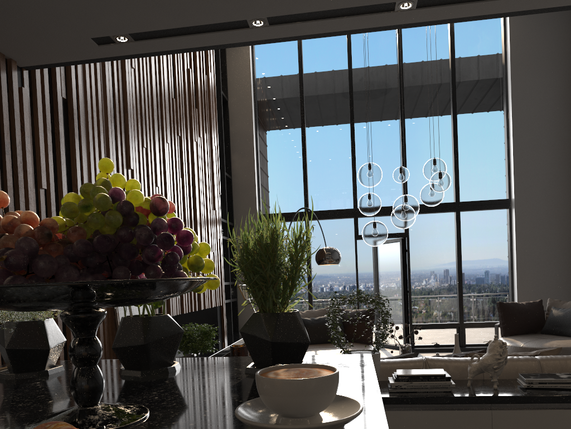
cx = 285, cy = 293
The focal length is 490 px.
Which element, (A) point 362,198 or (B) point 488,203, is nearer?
(A) point 362,198

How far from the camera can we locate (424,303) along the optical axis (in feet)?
27.9

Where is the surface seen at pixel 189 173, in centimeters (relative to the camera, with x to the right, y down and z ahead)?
(-114, -143, 578)

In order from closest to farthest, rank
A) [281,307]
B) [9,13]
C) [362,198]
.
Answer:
[281,307]
[9,13]
[362,198]

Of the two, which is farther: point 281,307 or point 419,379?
point 419,379

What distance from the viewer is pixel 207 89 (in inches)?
263

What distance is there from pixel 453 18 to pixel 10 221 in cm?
267

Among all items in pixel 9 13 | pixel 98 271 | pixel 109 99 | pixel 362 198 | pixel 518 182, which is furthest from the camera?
pixel 518 182

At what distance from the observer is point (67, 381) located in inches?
37.5

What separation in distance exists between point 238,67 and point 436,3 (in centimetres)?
681

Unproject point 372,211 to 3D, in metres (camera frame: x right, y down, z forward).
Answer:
(0.89, -0.85, 5.03)

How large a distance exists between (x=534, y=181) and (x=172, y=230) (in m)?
8.60

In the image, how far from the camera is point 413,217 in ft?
14.6

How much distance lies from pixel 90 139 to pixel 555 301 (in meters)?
6.45

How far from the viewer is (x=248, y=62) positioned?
334 inches

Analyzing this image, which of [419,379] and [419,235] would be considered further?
[419,235]

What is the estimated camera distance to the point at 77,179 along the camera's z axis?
3.36 m

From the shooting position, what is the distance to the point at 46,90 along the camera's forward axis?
3.07 m

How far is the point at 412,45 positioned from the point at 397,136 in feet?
5.09

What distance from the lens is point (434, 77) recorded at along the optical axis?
328 inches

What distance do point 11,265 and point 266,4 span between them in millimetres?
2272

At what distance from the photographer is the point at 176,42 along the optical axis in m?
2.65

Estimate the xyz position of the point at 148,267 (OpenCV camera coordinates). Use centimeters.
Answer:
(-18, -3, 64)
